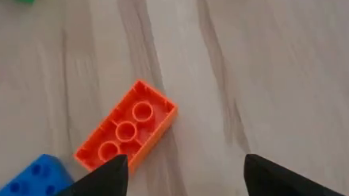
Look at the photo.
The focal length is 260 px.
Q: Lateral offset, tool tip to the orange block at [126, 125] in m? Leave out the unit. Positive means right.
A: -0.03
Q: Work out how far the gripper fingertips are from the blue block at [24, 186]. Measure in m. Leave out the unit.
A: 0.10
Q: What is the forward (approach-axis) distance from the jaw tips to the orange block at [126, 125] in m? Leave out the unit.
A: 0.05
